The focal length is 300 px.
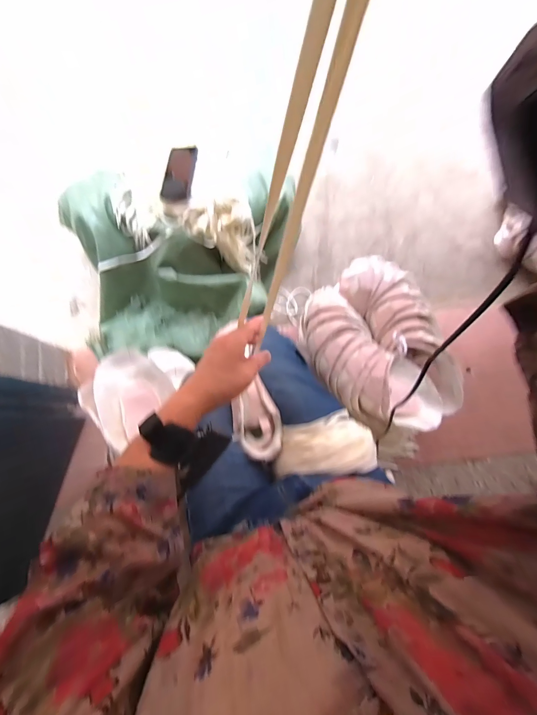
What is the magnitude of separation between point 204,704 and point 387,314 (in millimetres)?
781

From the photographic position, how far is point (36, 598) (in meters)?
0.214

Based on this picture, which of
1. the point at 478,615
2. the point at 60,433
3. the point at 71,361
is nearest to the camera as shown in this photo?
the point at 478,615

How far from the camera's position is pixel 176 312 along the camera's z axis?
101.2 cm

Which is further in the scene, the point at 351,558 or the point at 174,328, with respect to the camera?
the point at 174,328

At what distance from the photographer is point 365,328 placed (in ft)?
2.582

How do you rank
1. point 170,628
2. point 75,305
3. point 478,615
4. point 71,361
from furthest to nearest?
point 75,305 → point 71,361 → point 170,628 → point 478,615

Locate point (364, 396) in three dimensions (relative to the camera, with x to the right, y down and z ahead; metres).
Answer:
(0.233, 0.095, 0.724)

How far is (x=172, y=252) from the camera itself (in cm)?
83.5

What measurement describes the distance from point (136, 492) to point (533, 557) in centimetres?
28.3

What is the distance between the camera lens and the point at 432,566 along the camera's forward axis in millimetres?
210

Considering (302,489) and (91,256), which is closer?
(302,489)

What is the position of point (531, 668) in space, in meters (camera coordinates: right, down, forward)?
(0.136, 0.161, 0.154)

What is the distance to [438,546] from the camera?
8.92 inches

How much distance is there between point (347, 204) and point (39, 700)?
4.591ft

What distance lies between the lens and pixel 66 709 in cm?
17.0

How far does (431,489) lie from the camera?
0.931 metres

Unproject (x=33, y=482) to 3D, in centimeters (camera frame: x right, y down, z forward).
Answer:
(-56.6, 30.1, 71.3)

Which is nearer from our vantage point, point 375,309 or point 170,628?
point 170,628

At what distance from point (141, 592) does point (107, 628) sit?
2.09 inches

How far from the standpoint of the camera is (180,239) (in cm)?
81.9

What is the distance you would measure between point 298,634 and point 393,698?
0.060 meters

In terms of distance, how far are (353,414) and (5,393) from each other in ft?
2.732
